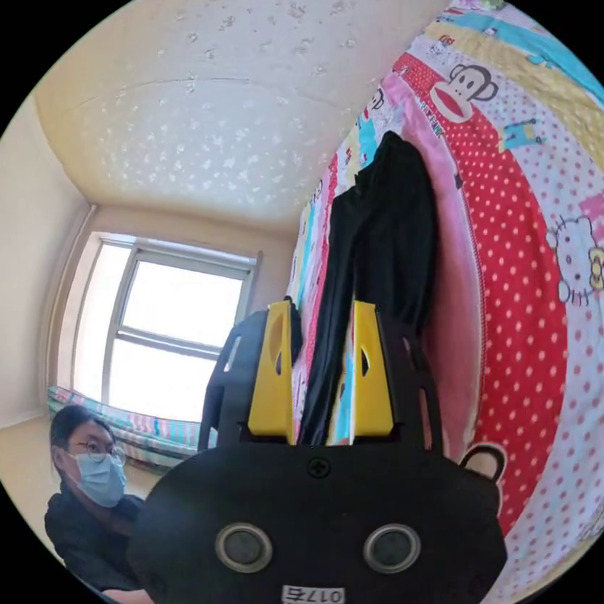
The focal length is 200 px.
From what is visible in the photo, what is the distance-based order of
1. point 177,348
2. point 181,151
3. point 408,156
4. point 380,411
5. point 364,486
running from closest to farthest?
point 364,486, point 380,411, point 408,156, point 181,151, point 177,348

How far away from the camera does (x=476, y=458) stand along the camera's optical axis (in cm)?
13.8

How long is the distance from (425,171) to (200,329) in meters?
1.966

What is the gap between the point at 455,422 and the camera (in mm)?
192

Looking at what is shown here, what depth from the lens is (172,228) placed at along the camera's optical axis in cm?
164.2

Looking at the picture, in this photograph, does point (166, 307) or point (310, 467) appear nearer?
point (310, 467)

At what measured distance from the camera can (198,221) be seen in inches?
66.73

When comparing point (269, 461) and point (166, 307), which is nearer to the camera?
point (269, 461)

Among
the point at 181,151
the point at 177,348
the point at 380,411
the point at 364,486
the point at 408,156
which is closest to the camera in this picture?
the point at 364,486

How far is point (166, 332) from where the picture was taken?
5.583ft

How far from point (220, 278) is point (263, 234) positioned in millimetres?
585

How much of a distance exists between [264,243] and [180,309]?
102.3cm

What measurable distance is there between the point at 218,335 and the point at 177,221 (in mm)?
1154

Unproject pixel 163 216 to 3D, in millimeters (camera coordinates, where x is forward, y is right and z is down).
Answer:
(1627, -1350, -829)

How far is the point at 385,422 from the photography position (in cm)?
5.7

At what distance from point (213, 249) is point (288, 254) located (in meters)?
0.703

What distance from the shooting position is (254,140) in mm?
875

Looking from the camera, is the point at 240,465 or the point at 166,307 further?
the point at 166,307

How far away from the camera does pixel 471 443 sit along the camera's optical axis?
0.155 meters

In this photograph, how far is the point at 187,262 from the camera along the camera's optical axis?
71.40 inches

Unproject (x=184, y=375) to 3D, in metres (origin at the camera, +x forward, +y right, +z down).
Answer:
(1.650, -1.105, 0.662)

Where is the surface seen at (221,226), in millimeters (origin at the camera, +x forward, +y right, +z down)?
(1735, -748, -693)

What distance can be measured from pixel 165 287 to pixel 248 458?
2189mm
